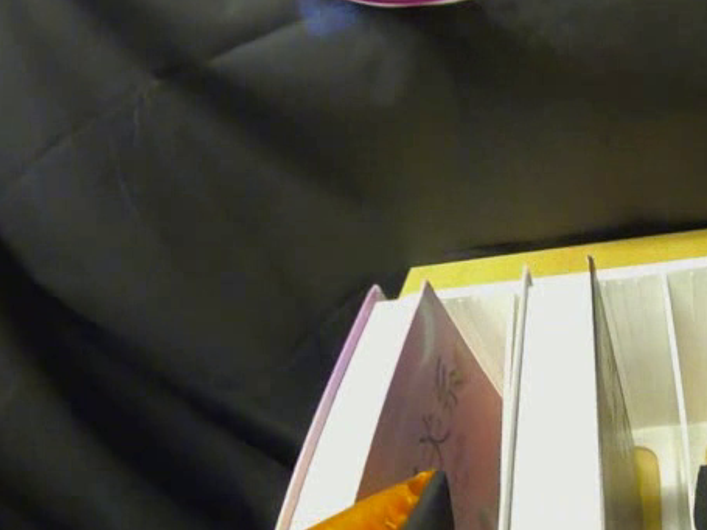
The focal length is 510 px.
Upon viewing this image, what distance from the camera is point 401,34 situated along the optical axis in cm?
35.8

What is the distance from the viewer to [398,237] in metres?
0.547

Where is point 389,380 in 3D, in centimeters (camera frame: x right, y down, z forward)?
(1.1, 4.6, 17.4)

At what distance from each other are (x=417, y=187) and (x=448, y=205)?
1.57 inches

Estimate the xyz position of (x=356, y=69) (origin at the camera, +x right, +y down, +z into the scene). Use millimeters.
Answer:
(-10, -185, 399)

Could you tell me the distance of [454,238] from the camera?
0.530m

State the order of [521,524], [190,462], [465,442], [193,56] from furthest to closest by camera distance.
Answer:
1. [190,462]
2. [193,56]
3. [465,442]
4. [521,524]

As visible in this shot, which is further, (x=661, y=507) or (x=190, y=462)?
(x=190, y=462)

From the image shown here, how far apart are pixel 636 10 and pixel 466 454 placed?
0.329 metres

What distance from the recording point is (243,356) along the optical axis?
57.6 cm

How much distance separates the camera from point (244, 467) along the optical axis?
600 mm

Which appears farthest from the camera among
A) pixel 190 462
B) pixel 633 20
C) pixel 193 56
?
pixel 190 462

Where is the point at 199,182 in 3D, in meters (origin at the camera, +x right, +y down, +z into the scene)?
(-0.170, -0.093, 0.508)

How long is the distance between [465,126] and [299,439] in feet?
1.591

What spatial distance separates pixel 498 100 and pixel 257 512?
0.625m

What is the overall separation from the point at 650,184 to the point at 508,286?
242 millimetres

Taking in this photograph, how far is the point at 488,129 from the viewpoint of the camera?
40.2 cm

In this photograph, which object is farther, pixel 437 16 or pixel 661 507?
pixel 437 16

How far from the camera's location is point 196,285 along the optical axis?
20.91 inches

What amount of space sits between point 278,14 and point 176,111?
156 millimetres

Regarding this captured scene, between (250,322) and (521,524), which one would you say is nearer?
(521,524)

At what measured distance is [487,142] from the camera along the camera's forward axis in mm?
413

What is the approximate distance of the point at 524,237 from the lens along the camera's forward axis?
0.499 meters
